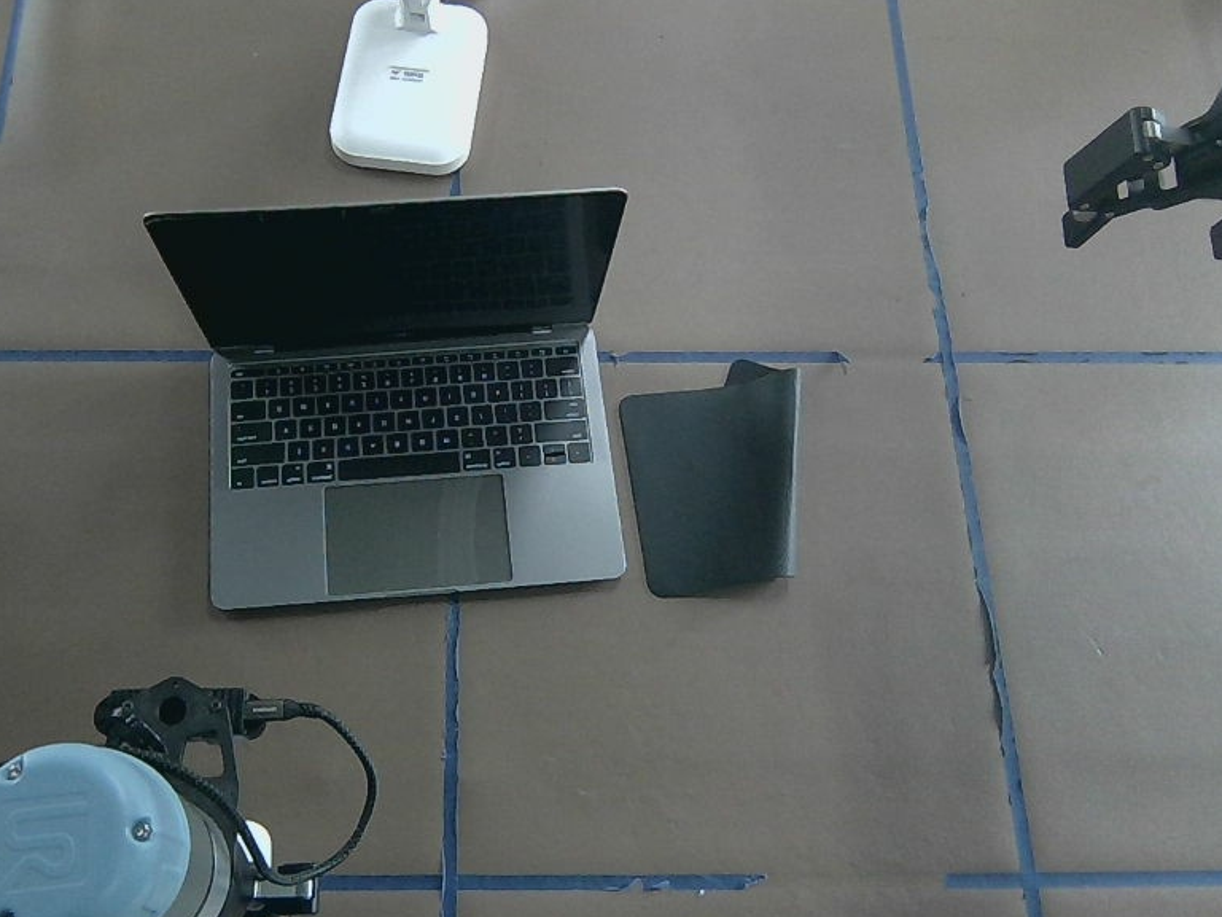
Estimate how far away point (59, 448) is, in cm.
86.5
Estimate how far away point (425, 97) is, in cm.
96.3
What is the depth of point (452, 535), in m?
0.831
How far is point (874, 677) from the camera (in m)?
0.811
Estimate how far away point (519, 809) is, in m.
0.774
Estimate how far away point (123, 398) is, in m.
0.884
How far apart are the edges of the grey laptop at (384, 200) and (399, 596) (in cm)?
33.6
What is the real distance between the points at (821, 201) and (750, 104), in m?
0.115
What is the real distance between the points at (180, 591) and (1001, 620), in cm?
60.8
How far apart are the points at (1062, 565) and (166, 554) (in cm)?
67.4
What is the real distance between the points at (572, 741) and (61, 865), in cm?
43.8
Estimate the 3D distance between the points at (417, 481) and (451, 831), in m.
0.258
